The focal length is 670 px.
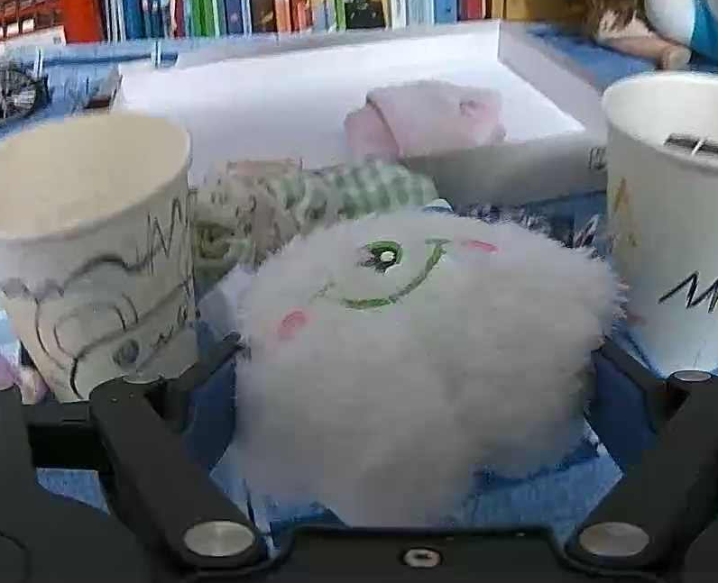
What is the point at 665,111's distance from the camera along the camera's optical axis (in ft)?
0.701

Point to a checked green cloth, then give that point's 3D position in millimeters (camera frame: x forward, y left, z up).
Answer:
(317, 191), at (239, 15, 36)

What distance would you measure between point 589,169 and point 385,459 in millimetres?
226

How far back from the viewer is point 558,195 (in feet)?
1.009

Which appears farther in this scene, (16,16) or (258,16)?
(258,16)

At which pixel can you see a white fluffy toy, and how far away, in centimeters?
(417,317), 13.1 centimeters

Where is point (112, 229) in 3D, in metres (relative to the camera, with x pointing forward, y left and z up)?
(0.160, 0.062, 0.014)

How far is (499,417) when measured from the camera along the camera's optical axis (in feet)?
0.414

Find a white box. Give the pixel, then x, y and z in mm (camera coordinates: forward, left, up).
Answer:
(534,65), at (426, -118, 152)

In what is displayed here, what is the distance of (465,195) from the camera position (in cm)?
29.8

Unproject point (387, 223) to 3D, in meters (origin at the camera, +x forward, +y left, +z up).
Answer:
(0.152, -0.006, 0.016)

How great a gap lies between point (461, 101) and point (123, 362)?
0.219 metres

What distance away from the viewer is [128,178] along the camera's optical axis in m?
0.199

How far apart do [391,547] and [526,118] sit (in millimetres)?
366

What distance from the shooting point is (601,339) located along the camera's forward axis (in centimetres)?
13.0

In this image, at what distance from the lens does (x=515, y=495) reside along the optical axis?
187 mm

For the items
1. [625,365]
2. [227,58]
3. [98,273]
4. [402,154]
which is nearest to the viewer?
[625,365]

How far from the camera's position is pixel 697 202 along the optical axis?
171 mm

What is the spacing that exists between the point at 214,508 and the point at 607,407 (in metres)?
0.081

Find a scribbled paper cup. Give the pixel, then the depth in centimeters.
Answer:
(83, 245), 15.8 centimeters

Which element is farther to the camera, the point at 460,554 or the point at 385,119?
the point at 385,119
